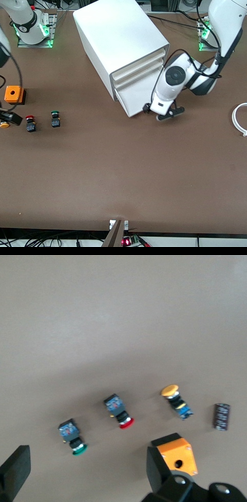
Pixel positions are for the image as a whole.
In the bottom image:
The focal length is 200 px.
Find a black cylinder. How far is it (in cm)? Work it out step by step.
Location: (221, 416)
Edge pixels: (219, 430), (222, 403)
Apparent span = √((222 - 219)² + (430 - 403)²) = 27 px
Actual span ≈ 6.7 cm
Distance = focal length × actual span / apparent span = 200 × 6.7 / 27 = 49.6 cm
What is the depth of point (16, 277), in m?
0.410
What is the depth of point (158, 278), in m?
0.432
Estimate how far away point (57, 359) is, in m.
0.445
